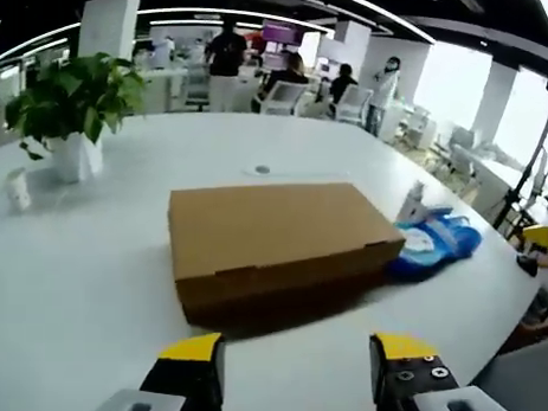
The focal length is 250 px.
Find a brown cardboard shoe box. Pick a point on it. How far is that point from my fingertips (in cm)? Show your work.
Where the fingertips would meet: pixel (294, 324), depth: about 12.4 cm
Brown cardboard shoe box: pixel (260, 251), depth: about 25.6 cm
Ahead = object depth - fingertip depth = 25.6 - 12.4 = 13.2 cm
Right of the fingertips: about -3.8 cm
Down from the fingertips: about -2.5 cm
Total distance = sqrt(ahead^2 + right^2 + down^2) = sqrt(13.2^2 + (-3.8)^2 + (-2.5)^2) = 14.0 cm
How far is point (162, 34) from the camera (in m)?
4.010
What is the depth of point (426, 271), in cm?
42.6
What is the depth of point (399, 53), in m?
4.782
